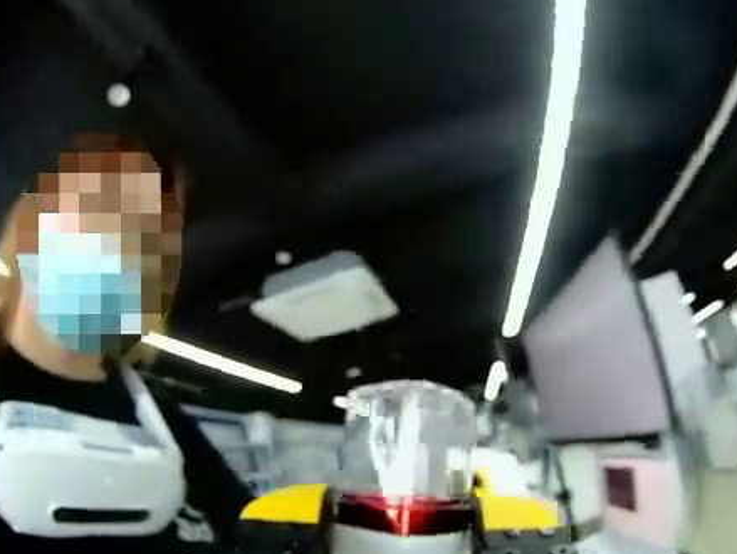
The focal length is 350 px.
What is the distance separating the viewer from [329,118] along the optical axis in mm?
1917

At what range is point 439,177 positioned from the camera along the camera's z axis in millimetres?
2314

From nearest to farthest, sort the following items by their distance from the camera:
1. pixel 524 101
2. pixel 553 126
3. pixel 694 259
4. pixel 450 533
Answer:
1. pixel 450 533
2. pixel 553 126
3. pixel 524 101
4. pixel 694 259

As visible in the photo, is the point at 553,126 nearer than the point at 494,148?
Yes

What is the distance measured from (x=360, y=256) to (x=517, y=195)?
4.220 ft

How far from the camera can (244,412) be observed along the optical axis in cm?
541.2

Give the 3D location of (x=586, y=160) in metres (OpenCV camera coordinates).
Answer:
(1.623, -0.958, 2.263)

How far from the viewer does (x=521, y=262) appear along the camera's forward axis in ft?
9.15

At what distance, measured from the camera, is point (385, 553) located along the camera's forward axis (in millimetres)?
69

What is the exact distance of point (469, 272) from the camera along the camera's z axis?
3318 millimetres

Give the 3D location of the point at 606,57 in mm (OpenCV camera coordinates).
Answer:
(1354, -1402, 1490)

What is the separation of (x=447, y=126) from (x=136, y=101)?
1769 millimetres

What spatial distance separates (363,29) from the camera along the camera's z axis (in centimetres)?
152.5

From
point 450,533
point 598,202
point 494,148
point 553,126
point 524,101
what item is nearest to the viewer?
point 450,533

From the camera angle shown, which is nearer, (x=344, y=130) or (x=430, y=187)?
(x=344, y=130)

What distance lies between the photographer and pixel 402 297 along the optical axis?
11.592 ft

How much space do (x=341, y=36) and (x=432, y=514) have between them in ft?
6.52

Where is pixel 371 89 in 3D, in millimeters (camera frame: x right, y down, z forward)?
(-5, -1051, 1799)

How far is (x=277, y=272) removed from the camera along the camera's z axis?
9.198 feet

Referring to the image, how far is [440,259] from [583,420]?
8.138ft

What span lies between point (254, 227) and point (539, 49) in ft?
7.04

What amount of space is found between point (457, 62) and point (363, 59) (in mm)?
505

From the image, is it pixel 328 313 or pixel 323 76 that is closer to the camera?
pixel 323 76
